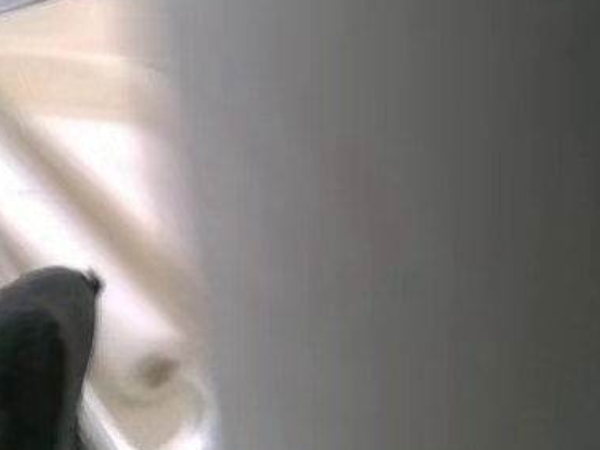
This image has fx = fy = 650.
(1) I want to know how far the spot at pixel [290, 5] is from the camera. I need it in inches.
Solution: It's 4.9 inches away.
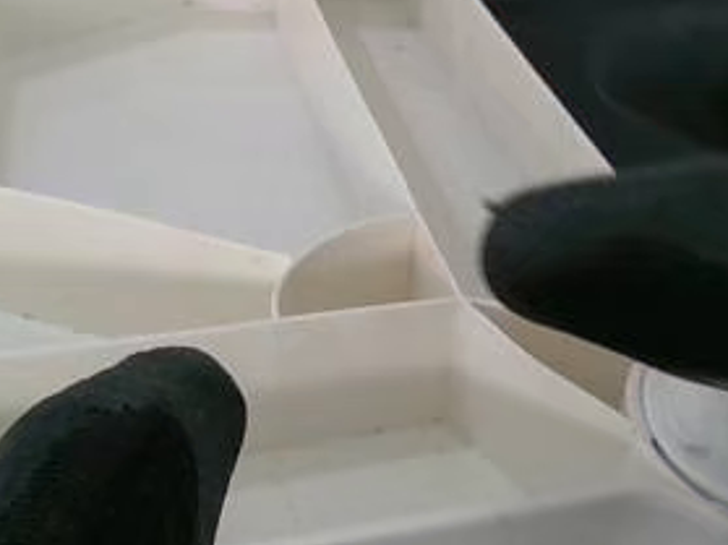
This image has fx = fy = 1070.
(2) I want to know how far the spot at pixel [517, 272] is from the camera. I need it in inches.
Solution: It's 5.3 inches away.
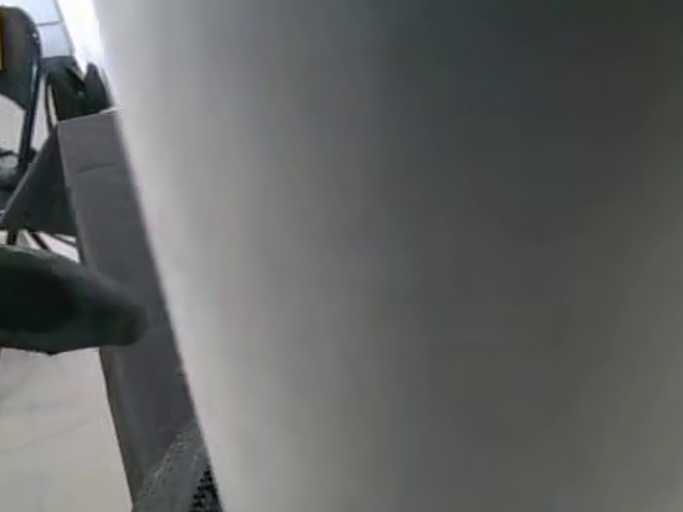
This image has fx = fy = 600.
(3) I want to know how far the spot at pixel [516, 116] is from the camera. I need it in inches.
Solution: It's 1.3 inches away.
